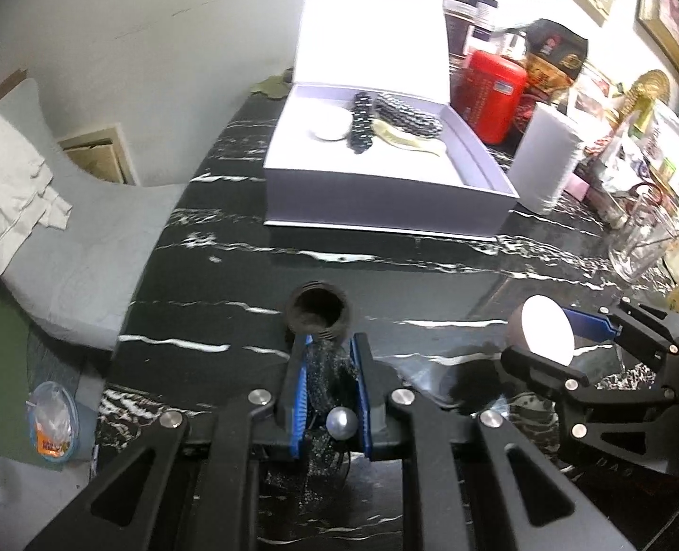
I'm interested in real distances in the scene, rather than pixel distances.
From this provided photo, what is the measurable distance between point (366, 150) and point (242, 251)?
20.2 centimetres

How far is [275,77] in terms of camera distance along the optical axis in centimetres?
49.6

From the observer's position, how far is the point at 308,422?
89mm

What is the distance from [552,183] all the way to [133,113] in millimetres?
905

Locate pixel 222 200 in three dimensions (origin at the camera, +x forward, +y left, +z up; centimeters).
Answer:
(25.8, 11.3, 7.2)

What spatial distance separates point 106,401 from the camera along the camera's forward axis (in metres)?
0.137

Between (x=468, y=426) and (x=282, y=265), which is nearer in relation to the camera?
(x=468, y=426)

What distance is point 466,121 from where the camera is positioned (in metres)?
0.398

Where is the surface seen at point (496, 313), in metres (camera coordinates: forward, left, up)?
(0.215, -0.131, -0.033)

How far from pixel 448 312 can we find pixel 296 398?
164mm

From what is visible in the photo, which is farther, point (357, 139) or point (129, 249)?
point (129, 249)

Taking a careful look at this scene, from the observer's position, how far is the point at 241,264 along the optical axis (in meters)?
0.217

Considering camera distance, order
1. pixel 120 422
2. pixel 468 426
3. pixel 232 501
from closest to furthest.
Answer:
pixel 232 501 → pixel 468 426 → pixel 120 422

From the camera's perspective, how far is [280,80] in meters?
0.488

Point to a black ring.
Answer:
[318,311]

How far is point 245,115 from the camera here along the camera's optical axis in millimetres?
379

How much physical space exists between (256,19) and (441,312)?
2.073 ft

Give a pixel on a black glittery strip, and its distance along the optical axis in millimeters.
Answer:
(324, 376), 100 millimeters

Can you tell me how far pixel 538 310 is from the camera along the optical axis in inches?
5.65
